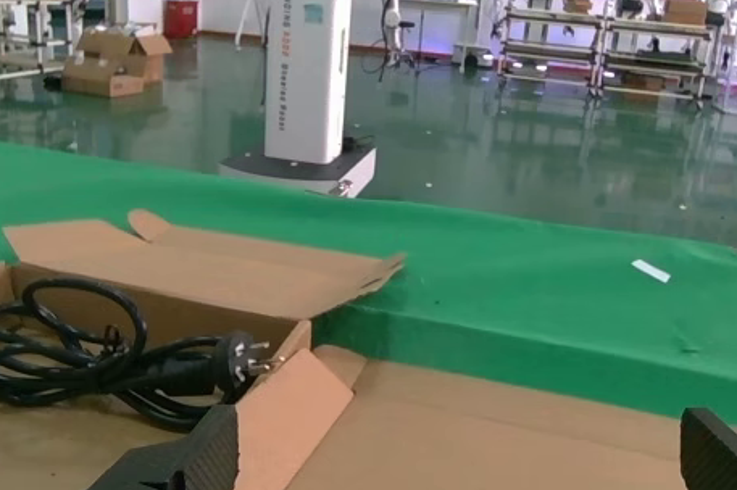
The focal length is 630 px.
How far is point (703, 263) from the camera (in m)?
0.694
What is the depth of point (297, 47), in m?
2.510
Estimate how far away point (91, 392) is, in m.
0.399
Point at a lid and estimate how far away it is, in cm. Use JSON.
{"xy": [226, 269], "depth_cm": 58.4}
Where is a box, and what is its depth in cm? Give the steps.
Position in the image: (682, 12)
Edge pixels: (664, 9), (706, 14)
Size in the image = sqrt((706 - 664)^2 + (14 - 9)^2) = 42 px
True size ≈ 36.5 cm
Depth = focal length * true size / size in the image = 630 * 36.5 / 42 = 547.5 cm
